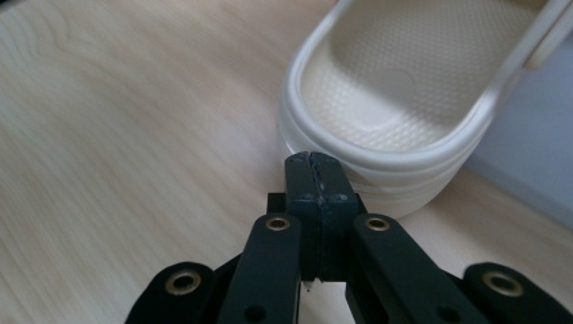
The point at (147, 273) appears at a camera distance of 0.15 m.
The point at (520, 266) appears at a camera distance of 0.13 m.
The estimated depth of the point at (372, 254) from the camera is 0.06 m.
Seen from the camera, the point at (166, 255) lies at a depth of 0.15 m.
Depth-wise, the point at (362, 93) exceeds the point at (357, 168) by 0.06 m.
From the point at (214, 57) to the point at (147, 273) it is 0.15 m.
